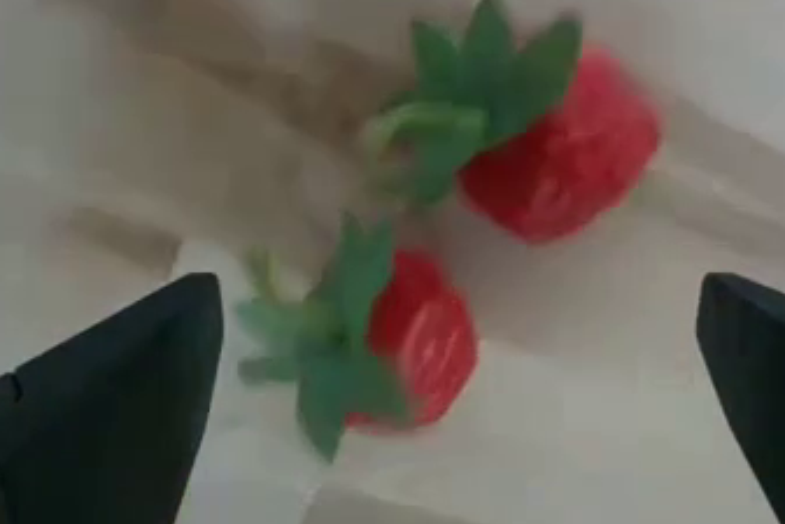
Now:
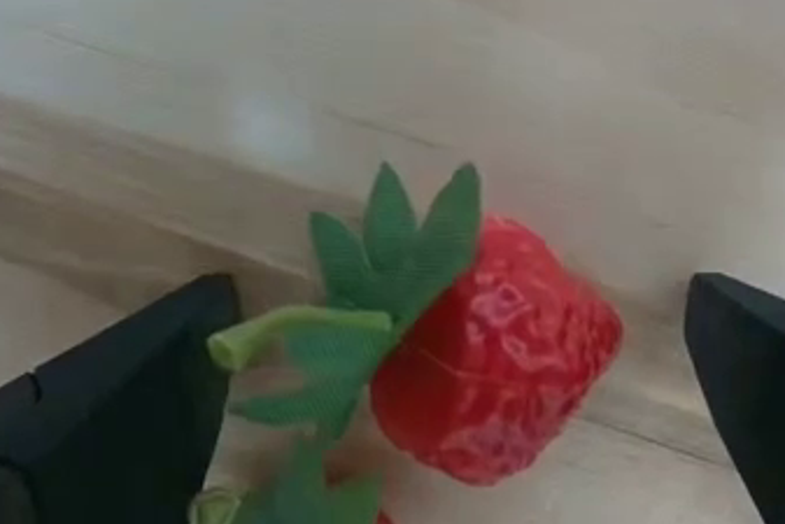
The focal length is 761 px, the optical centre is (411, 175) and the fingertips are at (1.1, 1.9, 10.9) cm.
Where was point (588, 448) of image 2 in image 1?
[625, 222]
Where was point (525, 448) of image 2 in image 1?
[576, 222]
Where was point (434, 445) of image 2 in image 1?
[506, 214]
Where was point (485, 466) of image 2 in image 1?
[543, 233]
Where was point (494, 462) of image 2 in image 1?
[551, 231]
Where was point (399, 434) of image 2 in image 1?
[479, 204]
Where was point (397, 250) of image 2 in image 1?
[493, 65]
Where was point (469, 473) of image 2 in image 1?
[529, 238]
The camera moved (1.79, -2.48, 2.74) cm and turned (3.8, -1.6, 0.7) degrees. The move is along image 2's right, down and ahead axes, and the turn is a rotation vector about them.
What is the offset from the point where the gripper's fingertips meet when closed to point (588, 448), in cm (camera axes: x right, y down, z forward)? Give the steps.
Same point in image 1: (625, 222)
Lens distortion: small
Corrected for the turn = (625, 222) rotated by (-3.8, 1.6, -0.7) degrees = (650, 271)
Disparity in y = 271 - 448 = -177 px
Pixels from centre = 271 - 175 = 96 px
Depth = (focal length · move down - pixels from centre · move ahead) / disparity = (761 · (-2.48) - 96 · 2.74) / (-177) = (-1887.28 - 263.04) / (-177) = -2150.32 / (-177) = 12.1 cm
Right of the camera = (x - centre x) · depth / focal length = (588 - 411) · 12.1 / 761 = 2.8 cm
Down from the camera = (y - centre y) · depth / focal length = (448 - 175) · 12.1 / 761 = 4.3 cm
Offset = (right, down, depth) - fingertips = (2.8, 4.3, 12.1) - (1.1, 1.9, 10.9) = (1.7, 2.4, 1.2) cm
If I closed now, would that point be between the fingertips? no
